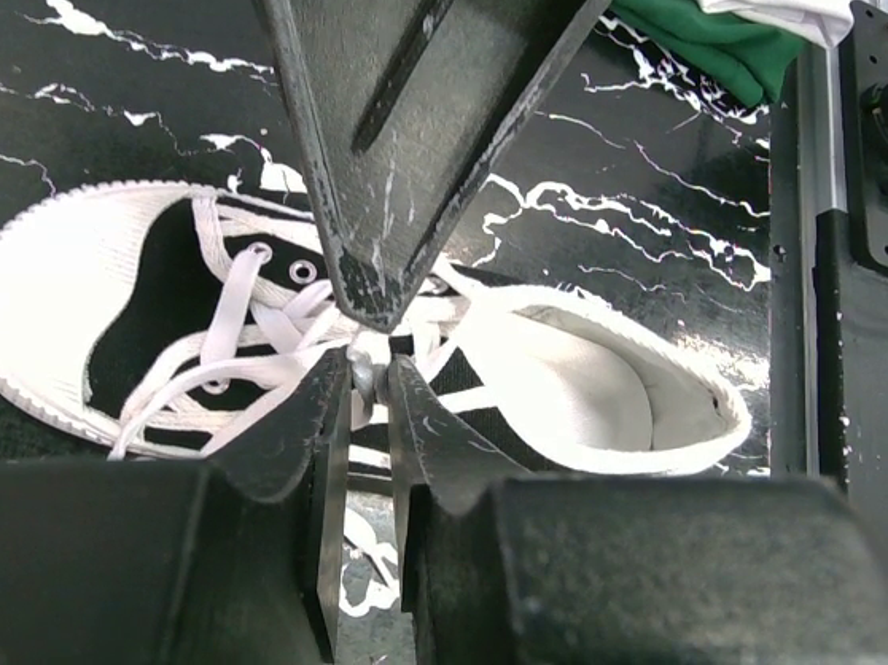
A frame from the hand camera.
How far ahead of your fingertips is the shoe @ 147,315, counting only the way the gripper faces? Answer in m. 0.035
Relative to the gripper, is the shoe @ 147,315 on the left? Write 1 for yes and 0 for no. 1
